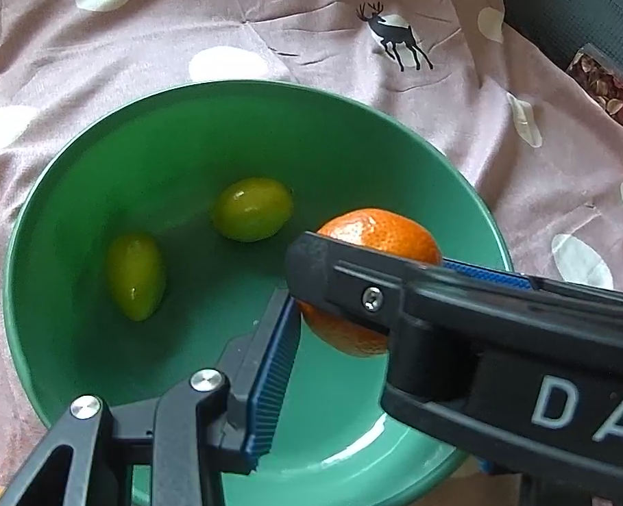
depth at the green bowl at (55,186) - 16 centimeters
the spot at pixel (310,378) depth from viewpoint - 21 centimeters
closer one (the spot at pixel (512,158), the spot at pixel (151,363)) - the spot at pixel (151,363)
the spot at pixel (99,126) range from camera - 17 centimeters
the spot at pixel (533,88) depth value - 47 centimeters
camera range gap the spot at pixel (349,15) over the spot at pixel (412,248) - 28 centimeters
